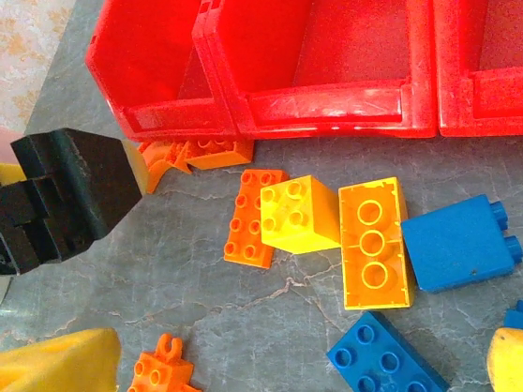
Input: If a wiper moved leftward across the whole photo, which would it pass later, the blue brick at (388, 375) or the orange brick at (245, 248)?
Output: the orange brick
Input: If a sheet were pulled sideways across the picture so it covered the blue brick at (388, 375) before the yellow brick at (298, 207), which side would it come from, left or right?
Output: right
